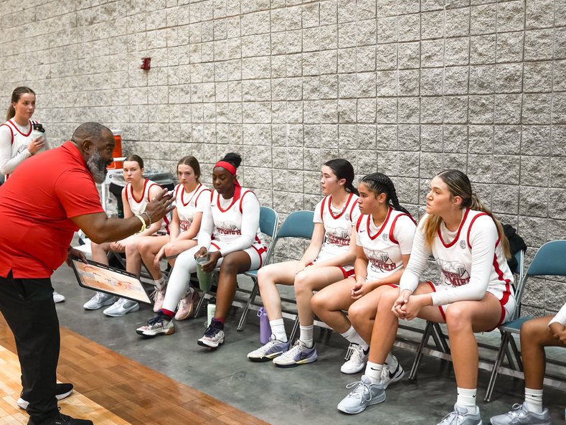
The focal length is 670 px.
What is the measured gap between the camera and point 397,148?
5.29m

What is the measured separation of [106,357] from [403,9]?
131 inches

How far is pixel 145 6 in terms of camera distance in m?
7.55

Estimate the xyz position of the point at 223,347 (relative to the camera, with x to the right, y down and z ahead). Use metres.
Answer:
(-0.40, 0.91, 4.54)

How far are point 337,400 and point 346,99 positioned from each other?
9.06 ft

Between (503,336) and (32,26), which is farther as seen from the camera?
(32,26)

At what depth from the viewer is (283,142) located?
6.18 metres

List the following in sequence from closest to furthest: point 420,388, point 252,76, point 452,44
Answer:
point 420,388
point 452,44
point 252,76

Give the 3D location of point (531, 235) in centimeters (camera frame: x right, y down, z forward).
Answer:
(168, 16, 464)

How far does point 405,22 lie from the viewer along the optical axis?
5101mm

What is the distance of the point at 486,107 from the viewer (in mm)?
4716

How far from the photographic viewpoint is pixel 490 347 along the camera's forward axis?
13.0 feet

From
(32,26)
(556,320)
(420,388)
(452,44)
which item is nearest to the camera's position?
(556,320)

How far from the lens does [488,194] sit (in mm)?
4786

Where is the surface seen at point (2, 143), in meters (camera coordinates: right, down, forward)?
(-2.23, -0.54, 5.22)

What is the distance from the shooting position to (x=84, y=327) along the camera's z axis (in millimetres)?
5056

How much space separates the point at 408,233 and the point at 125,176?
242 centimetres

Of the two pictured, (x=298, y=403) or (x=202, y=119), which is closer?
(x=298, y=403)

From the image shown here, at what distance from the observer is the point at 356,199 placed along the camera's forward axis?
14.5 feet

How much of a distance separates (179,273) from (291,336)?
0.93m

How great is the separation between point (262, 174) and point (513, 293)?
321cm

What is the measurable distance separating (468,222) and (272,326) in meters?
1.50
